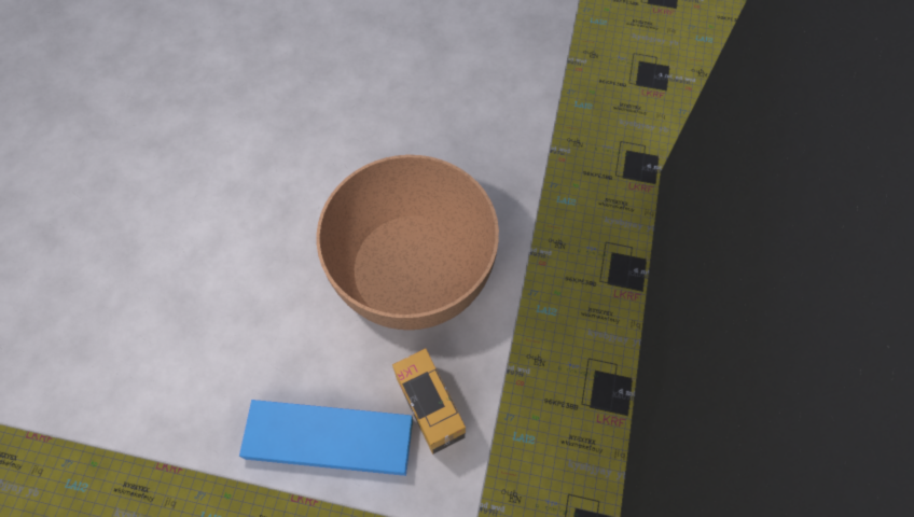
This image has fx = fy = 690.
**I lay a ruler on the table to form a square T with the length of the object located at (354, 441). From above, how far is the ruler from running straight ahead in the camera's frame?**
About 6°.

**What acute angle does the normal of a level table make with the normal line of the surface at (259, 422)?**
About 0°.

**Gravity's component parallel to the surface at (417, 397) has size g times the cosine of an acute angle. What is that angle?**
About 90°.

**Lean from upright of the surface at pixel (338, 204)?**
About 4°.

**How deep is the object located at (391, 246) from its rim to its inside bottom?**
About 12.3 cm.

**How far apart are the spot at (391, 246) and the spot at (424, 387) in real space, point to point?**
About 26.1 cm.

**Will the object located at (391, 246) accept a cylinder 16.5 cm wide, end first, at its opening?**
Yes.

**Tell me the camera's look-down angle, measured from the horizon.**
About 65°.

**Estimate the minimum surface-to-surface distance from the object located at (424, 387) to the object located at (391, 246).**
About 3.1 cm.

